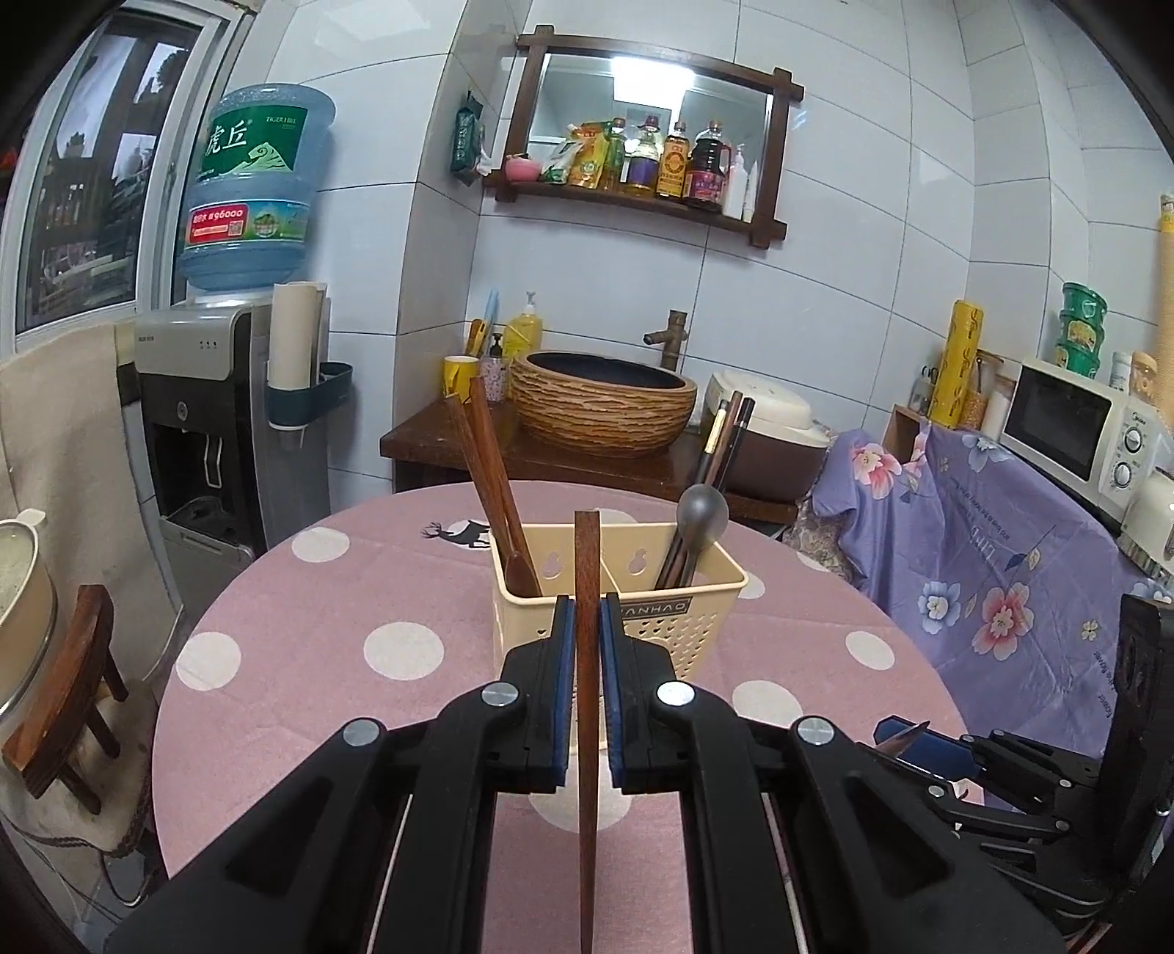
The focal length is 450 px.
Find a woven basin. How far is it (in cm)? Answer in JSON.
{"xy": [580, 402], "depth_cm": 76.1}
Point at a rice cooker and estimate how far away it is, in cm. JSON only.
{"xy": [784, 445], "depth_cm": 70.1}
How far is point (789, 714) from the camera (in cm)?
33.6
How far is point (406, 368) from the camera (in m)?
0.826
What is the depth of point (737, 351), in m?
1.116
